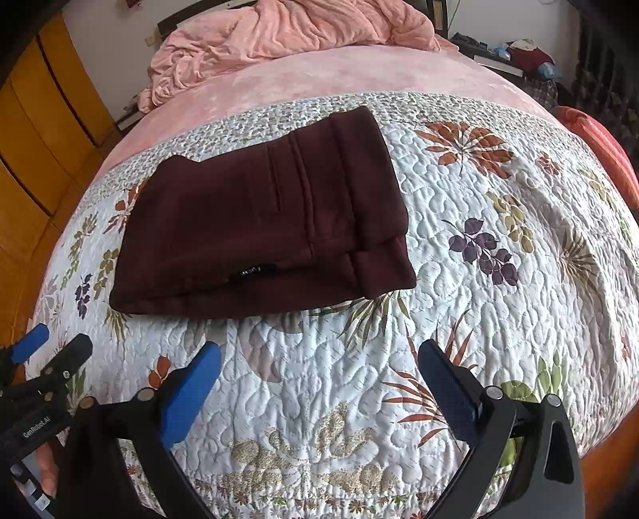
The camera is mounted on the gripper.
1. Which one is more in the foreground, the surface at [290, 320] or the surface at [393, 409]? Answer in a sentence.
The surface at [393, 409] is nearer.
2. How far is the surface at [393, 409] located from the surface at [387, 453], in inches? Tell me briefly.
Roughly 1.5 inches in a straight line.
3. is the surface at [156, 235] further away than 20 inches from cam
nope
